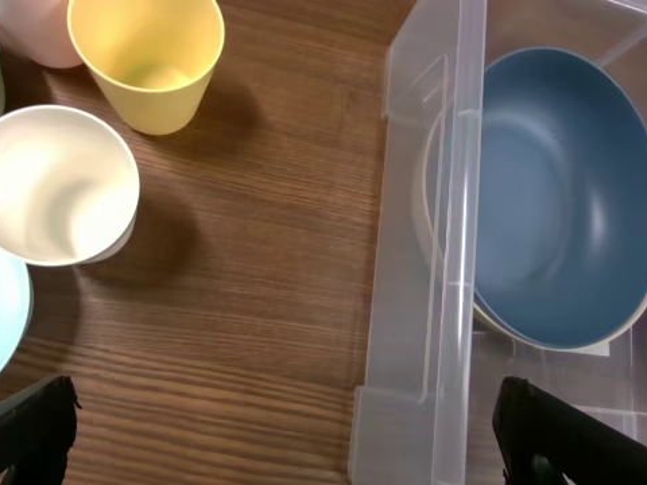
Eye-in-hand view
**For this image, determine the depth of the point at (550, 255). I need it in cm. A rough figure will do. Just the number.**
35

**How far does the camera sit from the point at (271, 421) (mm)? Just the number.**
286

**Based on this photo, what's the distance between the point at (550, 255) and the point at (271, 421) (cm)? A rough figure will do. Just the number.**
24

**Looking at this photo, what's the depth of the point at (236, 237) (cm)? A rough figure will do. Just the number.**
30

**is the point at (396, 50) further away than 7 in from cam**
yes

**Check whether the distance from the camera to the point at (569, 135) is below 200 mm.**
no

